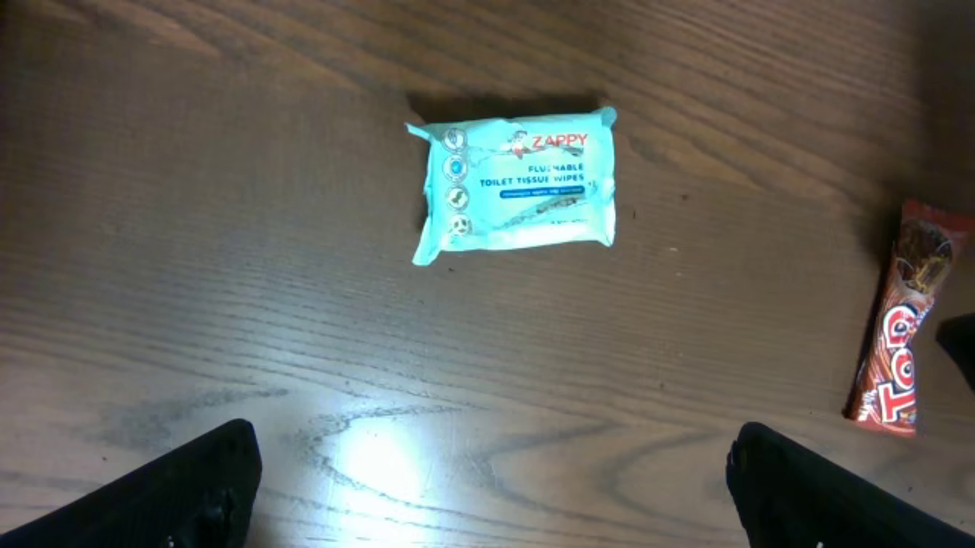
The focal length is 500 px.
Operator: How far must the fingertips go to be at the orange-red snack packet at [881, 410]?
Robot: 445 mm.
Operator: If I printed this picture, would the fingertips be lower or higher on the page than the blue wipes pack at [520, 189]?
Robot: Lower.
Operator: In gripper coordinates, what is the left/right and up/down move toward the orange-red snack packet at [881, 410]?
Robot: Right 317 mm and down 201 mm.
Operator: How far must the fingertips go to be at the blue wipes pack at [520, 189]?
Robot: 198 mm.
